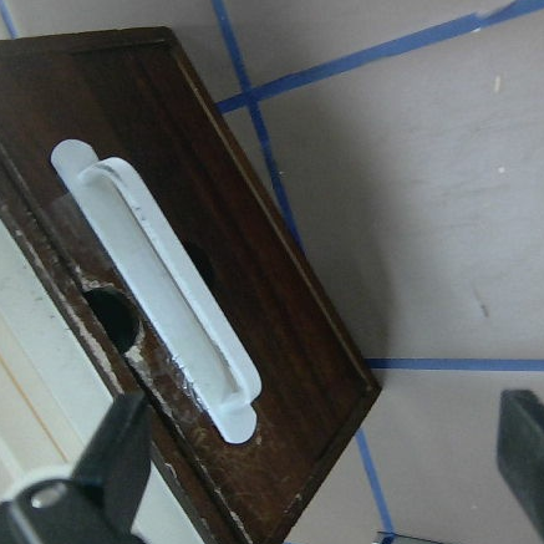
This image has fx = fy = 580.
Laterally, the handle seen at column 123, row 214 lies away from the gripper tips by 10.5 cm to the left.
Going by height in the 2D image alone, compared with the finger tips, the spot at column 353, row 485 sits lower.
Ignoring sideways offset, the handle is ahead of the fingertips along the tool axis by 17.8 cm.
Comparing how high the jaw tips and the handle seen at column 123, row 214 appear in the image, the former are lower.
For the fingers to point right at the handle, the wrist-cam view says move up.
